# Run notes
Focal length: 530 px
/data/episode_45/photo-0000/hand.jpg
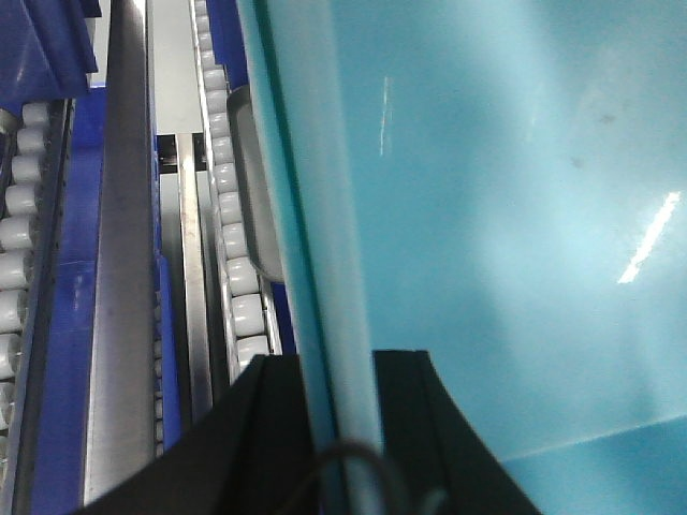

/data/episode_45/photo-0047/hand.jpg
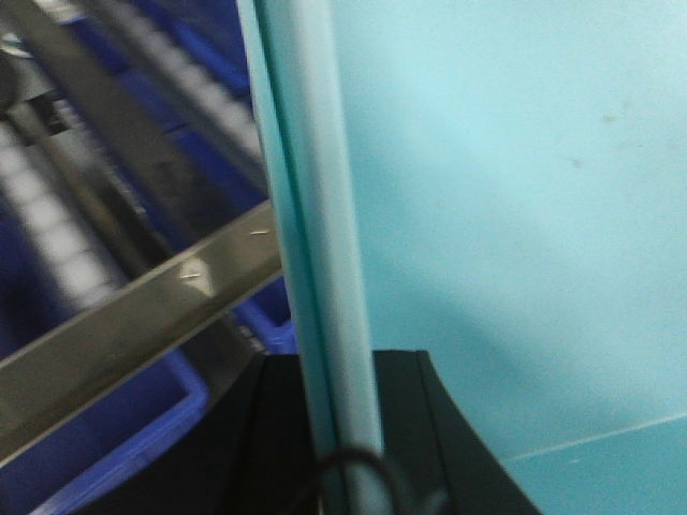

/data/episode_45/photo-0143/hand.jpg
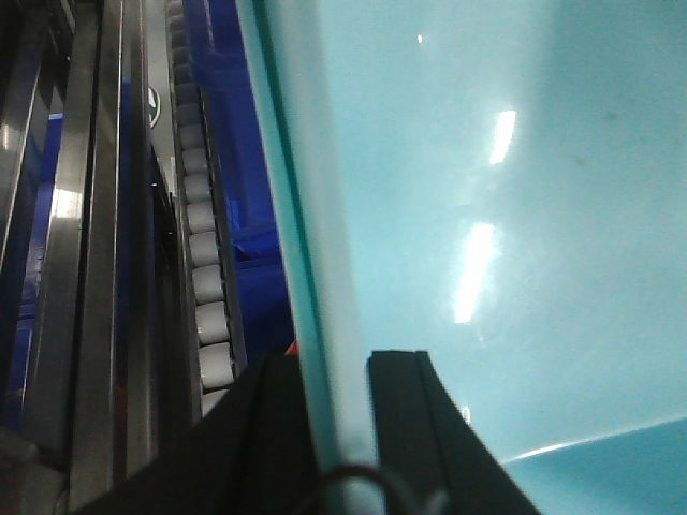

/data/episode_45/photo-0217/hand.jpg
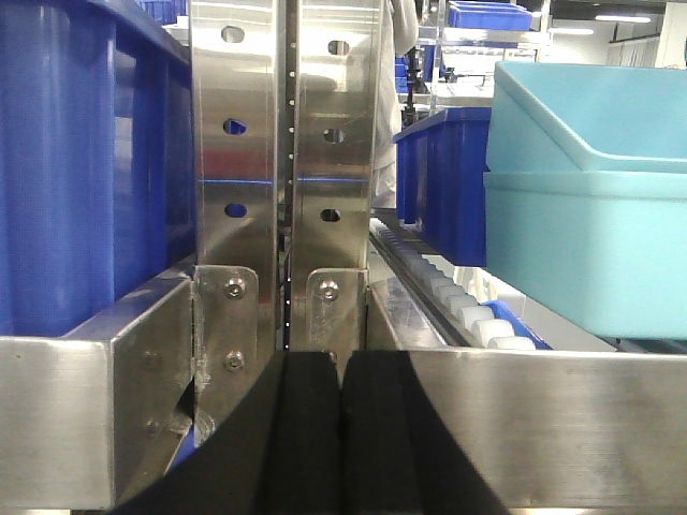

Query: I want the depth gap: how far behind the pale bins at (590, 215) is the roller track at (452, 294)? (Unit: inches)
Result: by 5.5 in
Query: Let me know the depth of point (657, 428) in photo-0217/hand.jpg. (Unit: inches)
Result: Maybe 9.4 in.
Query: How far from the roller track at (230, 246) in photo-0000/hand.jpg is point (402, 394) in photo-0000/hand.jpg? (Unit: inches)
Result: Close to 15.4 in.
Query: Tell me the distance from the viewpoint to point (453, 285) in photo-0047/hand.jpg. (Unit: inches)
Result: 6.6 in.
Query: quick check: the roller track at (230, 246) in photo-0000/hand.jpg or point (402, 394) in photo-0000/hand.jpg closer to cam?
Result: That would be point (402, 394) in photo-0000/hand.jpg.
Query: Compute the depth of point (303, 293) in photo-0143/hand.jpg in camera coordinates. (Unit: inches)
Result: Roughly 3.6 in.
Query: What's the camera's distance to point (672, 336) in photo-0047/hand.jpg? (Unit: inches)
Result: That's 7.5 in.
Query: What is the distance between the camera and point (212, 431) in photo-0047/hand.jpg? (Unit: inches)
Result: It's about 3.1 in away.
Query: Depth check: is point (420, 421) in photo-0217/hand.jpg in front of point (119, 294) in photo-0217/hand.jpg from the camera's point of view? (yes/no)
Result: yes
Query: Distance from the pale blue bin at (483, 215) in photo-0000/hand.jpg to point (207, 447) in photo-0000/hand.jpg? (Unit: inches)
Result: Best guess: 5.8 in.
